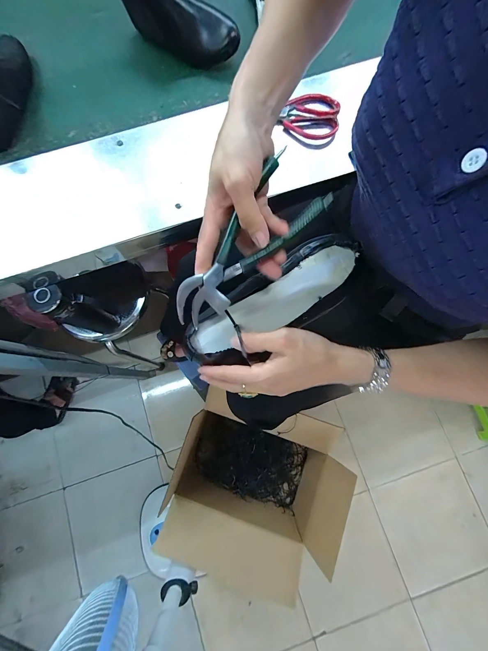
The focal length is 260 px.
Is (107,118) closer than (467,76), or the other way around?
(467,76)

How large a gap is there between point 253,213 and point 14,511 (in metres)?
1.516

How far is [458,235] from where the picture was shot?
0.588 ft

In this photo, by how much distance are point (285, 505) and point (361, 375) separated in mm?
1039

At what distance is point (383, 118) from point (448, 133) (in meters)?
0.044

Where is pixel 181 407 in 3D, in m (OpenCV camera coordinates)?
(-0.292, 0.385, 1.221)

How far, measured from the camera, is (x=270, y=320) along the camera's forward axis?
296 mm

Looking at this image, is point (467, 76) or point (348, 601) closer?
point (467, 76)

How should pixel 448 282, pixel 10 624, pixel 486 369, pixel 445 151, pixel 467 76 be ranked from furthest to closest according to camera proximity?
1. pixel 10 624
2. pixel 486 369
3. pixel 448 282
4. pixel 445 151
5. pixel 467 76

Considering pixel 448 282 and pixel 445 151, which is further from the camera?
pixel 448 282

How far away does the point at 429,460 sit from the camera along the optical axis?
3.717ft

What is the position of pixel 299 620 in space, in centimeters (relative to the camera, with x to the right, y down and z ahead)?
(22.0, 117.2, 103.4)

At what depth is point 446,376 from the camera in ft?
0.870

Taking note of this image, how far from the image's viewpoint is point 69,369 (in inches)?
25.20

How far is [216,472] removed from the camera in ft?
3.401

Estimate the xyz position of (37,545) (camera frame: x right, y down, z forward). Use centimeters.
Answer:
(-81.7, 87.2, 103.0)

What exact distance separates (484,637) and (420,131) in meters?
1.774

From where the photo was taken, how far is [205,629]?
97.0cm

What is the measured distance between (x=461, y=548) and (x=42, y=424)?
178.6 cm

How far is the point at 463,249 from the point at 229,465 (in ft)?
3.582

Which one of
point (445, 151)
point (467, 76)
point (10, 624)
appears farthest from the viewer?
point (10, 624)

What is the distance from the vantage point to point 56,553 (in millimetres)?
1012

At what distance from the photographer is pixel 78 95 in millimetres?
585
